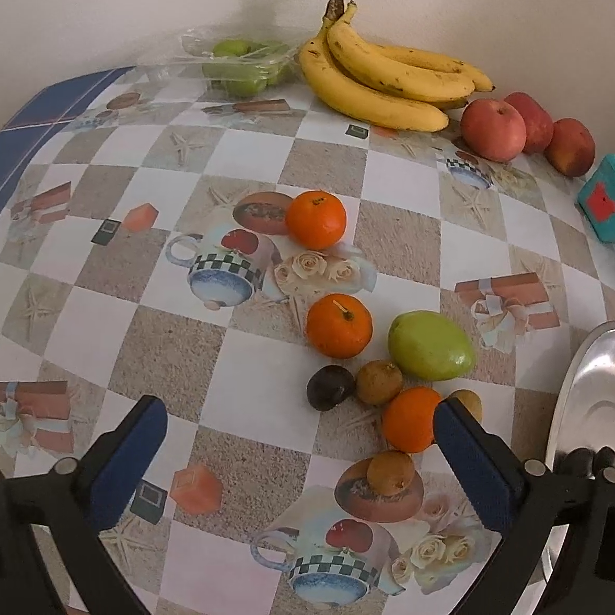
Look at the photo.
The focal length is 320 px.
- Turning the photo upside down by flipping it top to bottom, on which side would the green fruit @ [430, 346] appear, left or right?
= right
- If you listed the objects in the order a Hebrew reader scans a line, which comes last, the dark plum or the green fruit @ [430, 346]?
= the dark plum
